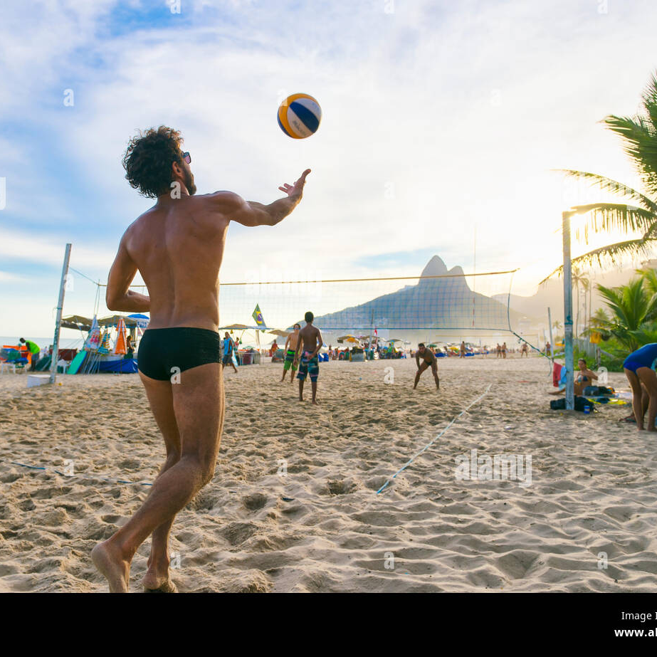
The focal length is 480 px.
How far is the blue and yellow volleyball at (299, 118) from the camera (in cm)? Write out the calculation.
Edge pixels: (299, 93), (299, 139)
Actual size ≈ 29.4 cm
Apparent size = 139 - 93 = 46 px
Distance from the camera = focal length * actual size / apparent size = 480 * 29.4 / 46 = 306.8 cm
